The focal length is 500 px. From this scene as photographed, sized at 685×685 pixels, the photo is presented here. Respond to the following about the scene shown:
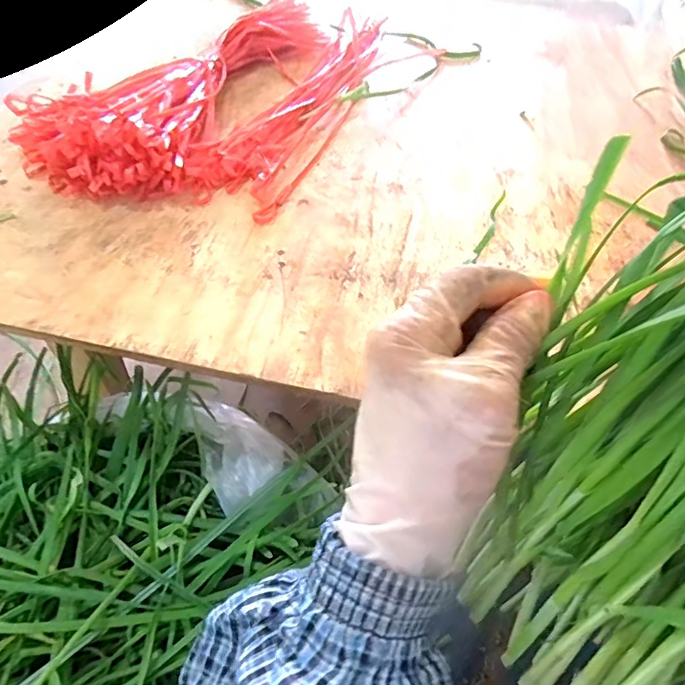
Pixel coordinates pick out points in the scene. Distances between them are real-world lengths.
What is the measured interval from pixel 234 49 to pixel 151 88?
0.123 meters

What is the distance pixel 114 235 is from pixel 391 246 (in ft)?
0.712

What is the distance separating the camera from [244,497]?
1.277ft

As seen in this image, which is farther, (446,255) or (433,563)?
(446,255)

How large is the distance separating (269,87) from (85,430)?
380 mm

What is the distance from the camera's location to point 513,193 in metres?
0.446

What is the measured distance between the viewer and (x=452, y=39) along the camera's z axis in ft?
3.801

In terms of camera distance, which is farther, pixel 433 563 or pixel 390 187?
pixel 390 187

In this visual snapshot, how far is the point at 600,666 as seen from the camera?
17.5cm

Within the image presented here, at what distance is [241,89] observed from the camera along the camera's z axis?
521 millimetres

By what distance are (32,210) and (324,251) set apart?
9.26 inches

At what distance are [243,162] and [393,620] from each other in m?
0.384

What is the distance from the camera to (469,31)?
3.736 ft

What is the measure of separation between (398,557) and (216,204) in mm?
343

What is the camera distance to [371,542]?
0.537ft

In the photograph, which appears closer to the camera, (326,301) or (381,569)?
(381,569)

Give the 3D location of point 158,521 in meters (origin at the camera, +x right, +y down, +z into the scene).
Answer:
(-0.140, 0.137, 0.385)

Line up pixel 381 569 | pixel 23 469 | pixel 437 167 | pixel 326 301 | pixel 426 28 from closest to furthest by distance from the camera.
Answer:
pixel 381 569 → pixel 326 301 → pixel 23 469 → pixel 437 167 → pixel 426 28

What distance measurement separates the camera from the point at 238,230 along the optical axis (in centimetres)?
40.8

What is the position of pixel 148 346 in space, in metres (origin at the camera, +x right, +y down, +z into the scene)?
(-0.130, 0.003, 0.342)

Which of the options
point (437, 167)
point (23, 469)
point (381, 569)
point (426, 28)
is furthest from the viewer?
point (426, 28)

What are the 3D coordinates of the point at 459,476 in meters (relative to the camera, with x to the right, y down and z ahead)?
(0.038, 0.044, 0.163)

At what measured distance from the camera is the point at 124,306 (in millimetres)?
362
